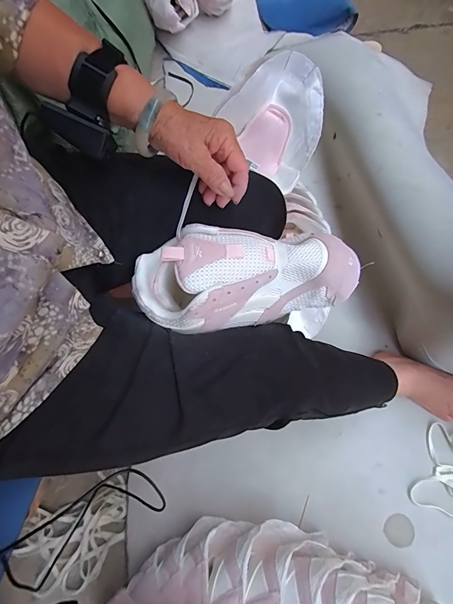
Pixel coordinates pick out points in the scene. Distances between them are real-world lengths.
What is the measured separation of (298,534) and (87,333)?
449 millimetres

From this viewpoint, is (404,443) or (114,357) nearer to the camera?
(114,357)

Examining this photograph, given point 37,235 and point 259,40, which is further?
point 259,40

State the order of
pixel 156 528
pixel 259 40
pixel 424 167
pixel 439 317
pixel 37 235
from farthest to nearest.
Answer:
pixel 259 40
pixel 424 167
pixel 156 528
pixel 439 317
pixel 37 235

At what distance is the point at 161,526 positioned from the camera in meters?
0.602

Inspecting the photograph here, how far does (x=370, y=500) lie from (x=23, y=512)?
52.8 cm

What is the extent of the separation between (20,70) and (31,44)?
1.08 inches

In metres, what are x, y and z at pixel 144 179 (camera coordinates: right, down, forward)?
(-0.097, -0.147, 0.397)

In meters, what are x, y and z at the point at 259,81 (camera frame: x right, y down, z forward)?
(0.049, -0.324, 0.474)

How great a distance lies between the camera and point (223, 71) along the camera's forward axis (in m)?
0.962

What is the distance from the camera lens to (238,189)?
359mm

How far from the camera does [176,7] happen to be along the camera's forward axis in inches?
35.94

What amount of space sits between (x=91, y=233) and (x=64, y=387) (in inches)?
6.52

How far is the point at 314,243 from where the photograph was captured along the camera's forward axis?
370mm

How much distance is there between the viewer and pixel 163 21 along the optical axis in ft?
3.090

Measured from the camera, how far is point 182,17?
929mm

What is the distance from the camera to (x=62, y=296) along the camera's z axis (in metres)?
0.288

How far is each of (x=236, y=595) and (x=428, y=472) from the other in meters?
0.389

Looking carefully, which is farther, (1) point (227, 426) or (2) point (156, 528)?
(2) point (156, 528)

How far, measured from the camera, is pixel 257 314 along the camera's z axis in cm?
39.2

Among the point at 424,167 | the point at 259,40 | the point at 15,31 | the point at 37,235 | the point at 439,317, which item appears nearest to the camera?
the point at 37,235

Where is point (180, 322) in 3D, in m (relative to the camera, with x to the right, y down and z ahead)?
(-0.048, 0.019, 0.367)

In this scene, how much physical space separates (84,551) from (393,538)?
51.8cm
